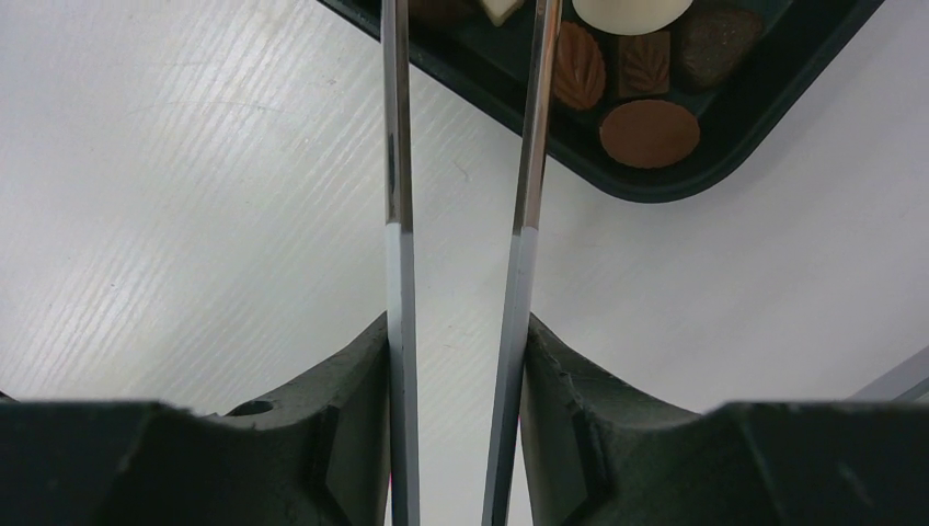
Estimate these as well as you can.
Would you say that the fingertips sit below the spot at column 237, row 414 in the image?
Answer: No.
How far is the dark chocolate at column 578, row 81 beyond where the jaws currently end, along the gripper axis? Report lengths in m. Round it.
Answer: Around 0.08 m forward.
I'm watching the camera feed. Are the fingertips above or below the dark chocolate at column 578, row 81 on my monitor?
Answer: In the photo, the fingertips are below the dark chocolate at column 578, row 81.
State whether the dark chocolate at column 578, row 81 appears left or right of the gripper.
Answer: Right, I think.
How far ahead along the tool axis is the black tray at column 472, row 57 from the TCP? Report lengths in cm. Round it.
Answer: 9 cm.
